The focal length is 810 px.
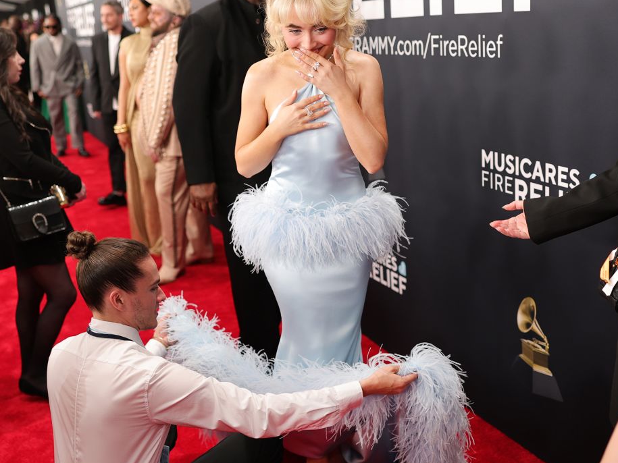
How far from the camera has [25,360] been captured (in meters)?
3.86

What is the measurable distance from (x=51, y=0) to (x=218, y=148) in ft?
59.9

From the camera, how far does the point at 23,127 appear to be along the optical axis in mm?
3424

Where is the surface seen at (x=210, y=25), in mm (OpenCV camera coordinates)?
(-408, -851, 3379)

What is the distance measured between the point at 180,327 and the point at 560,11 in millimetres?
1542

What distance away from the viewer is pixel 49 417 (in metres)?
3.70

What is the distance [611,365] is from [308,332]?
3.21ft

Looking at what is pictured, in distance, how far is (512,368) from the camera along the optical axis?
10.2 feet

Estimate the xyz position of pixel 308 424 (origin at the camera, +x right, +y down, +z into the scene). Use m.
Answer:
(0.00, 0.51, 2.13)

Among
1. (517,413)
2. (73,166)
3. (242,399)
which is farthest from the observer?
(73,166)

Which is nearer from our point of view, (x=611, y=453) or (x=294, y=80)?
(x=611, y=453)

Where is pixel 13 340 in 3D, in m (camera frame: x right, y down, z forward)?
(-1.72, 0.64, 4.68)

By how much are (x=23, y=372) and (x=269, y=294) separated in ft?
4.45

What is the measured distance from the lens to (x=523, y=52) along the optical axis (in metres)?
2.70

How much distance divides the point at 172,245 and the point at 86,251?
10.7ft

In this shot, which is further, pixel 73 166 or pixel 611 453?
pixel 73 166

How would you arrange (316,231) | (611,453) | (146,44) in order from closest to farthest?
(611,453), (316,231), (146,44)

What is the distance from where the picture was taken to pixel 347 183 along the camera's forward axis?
8.41 feet

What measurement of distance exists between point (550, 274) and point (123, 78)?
3.79 m

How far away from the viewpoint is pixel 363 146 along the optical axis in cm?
243

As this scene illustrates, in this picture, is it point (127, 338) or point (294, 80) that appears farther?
point (294, 80)

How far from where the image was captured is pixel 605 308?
2.57 metres

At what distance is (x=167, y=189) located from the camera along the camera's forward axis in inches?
212
